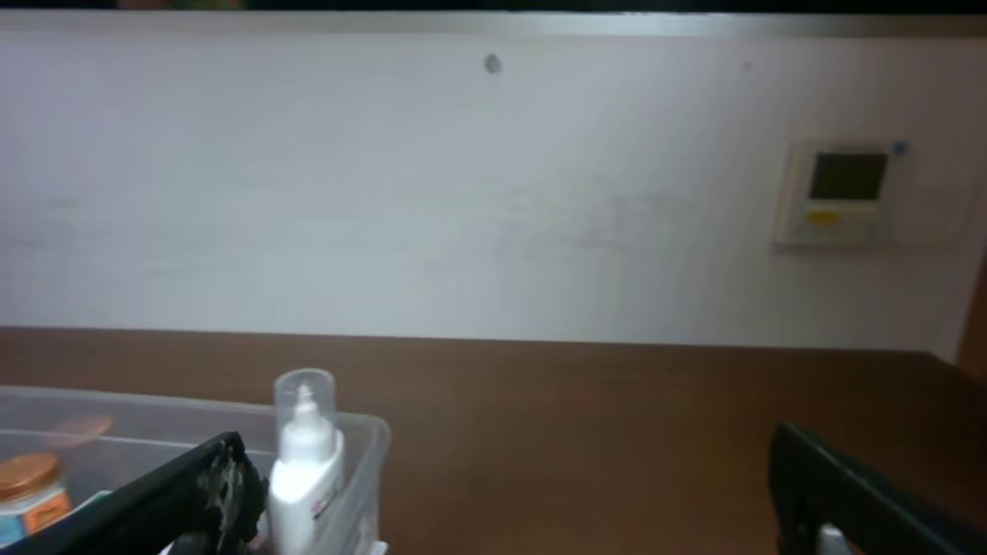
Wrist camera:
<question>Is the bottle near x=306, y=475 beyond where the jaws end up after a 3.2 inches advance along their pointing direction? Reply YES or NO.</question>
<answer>YES</answer>
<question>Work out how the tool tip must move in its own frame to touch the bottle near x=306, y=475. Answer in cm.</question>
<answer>left: 9.6, down: 13.2, forward: 12.1</answer>
